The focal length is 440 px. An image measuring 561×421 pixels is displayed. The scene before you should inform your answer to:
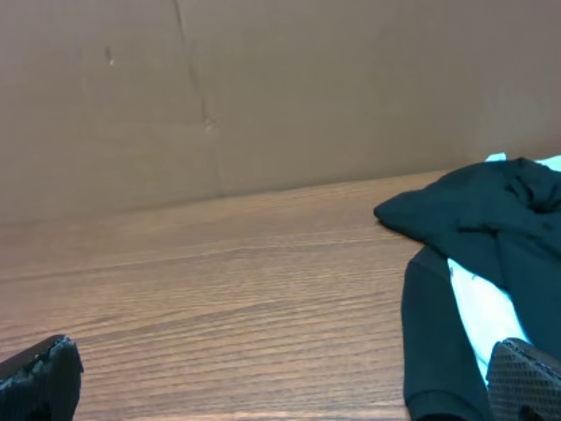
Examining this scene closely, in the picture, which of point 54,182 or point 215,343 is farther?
point 54,182

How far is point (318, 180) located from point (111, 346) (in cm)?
36.2

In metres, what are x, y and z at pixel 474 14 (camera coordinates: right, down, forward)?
(0.233, -0.237, 0.517)

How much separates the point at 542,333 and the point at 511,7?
39.7 cm

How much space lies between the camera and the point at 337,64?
552mm

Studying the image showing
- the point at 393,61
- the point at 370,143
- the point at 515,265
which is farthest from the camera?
the point at 370,143

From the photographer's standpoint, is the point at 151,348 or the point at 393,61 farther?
the point at 393,61

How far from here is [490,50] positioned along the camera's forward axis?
539 millimetres

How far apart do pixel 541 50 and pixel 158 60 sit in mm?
483

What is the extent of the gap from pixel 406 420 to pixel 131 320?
0.884 feet

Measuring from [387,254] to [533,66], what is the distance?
1.063 feet

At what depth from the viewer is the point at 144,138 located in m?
0.611

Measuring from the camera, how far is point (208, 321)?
0.407 meters

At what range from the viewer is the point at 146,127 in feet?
1.977

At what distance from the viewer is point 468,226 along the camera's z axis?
1.404 ft

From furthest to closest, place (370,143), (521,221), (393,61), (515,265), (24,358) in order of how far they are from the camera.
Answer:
1. (370,143)
2. (393,61)
3. (521,221)
4. (515,265)
5. (24,358)

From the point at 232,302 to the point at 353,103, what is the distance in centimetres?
31.2

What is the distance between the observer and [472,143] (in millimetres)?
604

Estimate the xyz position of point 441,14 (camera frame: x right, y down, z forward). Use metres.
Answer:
(0.194, -0.237, 0.518)

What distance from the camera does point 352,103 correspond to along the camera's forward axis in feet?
1.897

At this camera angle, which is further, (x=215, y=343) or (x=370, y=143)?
(x=370, y=143)

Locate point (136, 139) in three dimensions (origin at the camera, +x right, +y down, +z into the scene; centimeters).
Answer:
(-20.1, -10.0, 61.3)

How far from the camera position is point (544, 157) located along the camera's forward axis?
612 mm
